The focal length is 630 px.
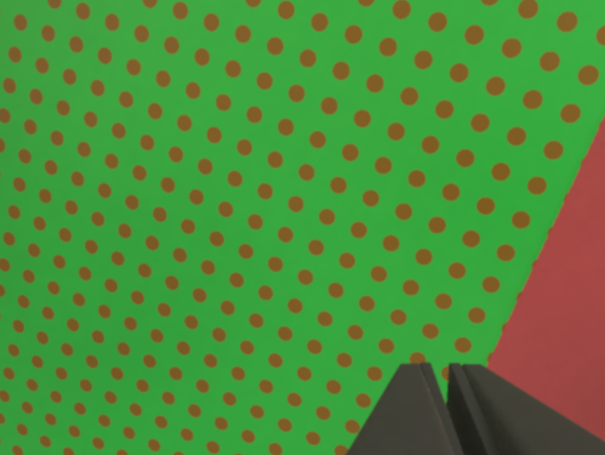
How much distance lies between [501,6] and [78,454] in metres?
0.181

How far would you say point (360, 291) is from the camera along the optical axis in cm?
16.5

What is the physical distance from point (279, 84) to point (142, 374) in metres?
0.096

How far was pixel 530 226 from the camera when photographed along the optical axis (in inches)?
5.85

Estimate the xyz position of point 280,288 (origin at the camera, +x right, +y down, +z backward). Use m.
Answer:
(-0.006, 0.016, -0.171)

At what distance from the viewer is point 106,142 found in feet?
0.578

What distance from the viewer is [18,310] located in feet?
0.650

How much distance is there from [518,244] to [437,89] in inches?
1.65

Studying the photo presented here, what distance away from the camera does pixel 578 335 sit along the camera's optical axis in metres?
0.151

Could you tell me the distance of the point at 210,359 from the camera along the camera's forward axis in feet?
0.599

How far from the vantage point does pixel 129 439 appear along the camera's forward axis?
198 mm

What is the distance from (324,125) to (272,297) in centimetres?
4.9

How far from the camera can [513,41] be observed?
141 millimetres

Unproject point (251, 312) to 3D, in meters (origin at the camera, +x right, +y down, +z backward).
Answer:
(-0.014, 0.024, -0.175)

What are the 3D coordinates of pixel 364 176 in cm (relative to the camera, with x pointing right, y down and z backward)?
(1.5, -1.3, -15.8)

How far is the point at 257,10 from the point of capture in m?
0.156

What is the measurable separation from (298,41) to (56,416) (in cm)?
14.0
